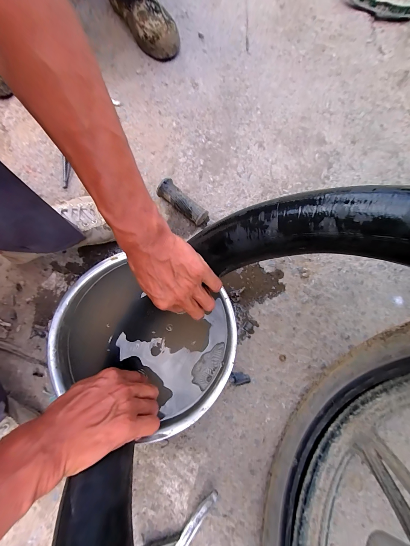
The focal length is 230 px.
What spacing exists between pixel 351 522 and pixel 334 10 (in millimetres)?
1194

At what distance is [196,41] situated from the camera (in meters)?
0.602

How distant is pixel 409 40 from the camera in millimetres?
638

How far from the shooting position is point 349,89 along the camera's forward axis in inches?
22.60

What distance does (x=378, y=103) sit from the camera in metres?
0.579

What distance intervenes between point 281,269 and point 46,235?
1.370 feet

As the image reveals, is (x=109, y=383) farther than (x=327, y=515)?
No

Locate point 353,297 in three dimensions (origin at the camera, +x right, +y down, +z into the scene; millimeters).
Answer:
(296, 49, 463)

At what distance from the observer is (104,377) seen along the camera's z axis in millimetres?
289

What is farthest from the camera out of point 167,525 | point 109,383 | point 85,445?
point 167,525

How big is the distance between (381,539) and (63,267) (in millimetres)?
567

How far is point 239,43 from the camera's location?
60.7cm

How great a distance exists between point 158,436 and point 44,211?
0.338 metres

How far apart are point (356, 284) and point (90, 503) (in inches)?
20.42

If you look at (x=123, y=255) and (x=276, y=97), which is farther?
(x=276, y=97)

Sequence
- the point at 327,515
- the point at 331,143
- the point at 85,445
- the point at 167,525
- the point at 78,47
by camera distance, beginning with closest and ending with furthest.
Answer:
1. the point at 78,47
2. the point at 85,445
3. the point at 327,515
4. the point at 167,525
5. the point at 331,143

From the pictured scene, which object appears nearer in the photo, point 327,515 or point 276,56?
point 327,515

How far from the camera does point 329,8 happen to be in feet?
2.121

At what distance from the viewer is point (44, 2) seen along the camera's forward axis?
16.5 centimetres

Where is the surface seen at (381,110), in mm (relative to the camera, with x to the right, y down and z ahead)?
(435, -401, 572)

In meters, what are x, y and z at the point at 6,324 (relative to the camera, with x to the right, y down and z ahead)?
(-0.379, 0.098, 0.443)

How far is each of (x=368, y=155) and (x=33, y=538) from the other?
0.966 metres

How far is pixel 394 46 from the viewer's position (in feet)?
2.084
